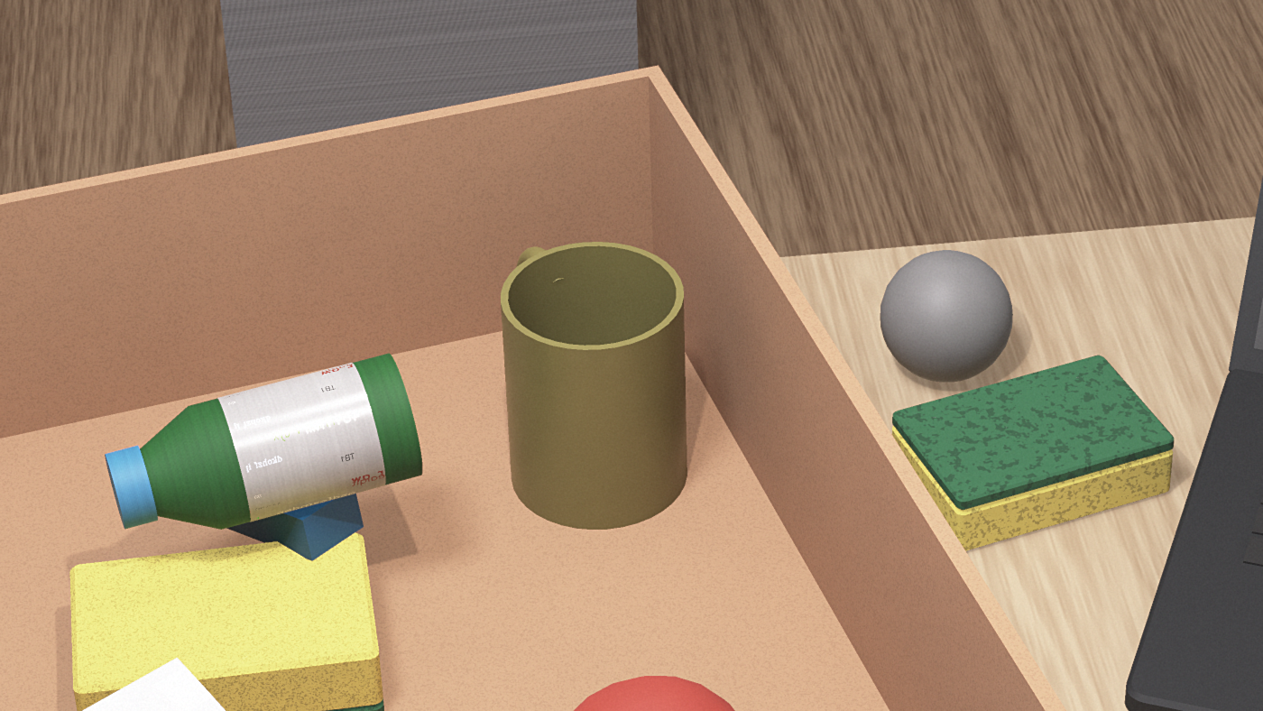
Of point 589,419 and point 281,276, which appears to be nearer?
point 589,419

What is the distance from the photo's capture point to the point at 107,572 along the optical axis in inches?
51.76

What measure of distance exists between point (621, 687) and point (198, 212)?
1.080 feet

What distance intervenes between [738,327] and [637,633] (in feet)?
0.455

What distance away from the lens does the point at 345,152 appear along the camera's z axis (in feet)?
4.623

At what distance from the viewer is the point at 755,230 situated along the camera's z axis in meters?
1.342

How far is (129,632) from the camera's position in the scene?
4.221 feet

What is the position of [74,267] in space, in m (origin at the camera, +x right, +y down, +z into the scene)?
(-0.231, -0.036, 1.400)

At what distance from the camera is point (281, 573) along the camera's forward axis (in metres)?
1.312

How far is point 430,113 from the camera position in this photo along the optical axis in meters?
1.417

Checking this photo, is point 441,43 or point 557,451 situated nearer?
point 557,451

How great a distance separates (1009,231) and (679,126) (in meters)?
1.291

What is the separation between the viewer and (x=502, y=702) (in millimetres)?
1299

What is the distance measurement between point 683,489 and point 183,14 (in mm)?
1653

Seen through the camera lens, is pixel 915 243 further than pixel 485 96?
Yes

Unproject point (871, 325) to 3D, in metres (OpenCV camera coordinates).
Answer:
(0.106, -0.013, 1.491)

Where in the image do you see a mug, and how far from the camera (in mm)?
(595, 399), 1339 mm

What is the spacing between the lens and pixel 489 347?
4.856 ft
